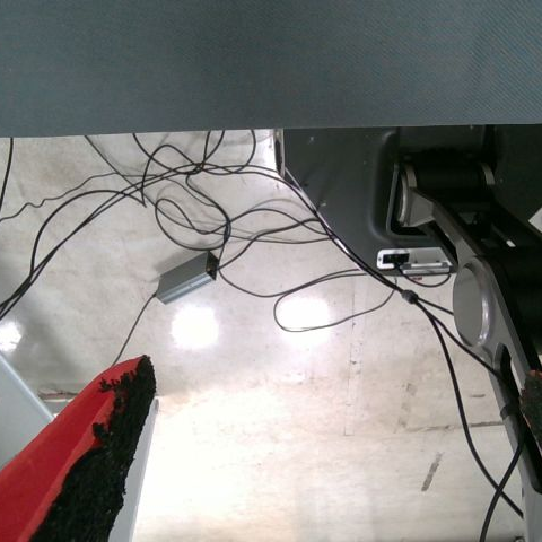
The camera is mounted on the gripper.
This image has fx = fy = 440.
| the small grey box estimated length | 0.23 metres |
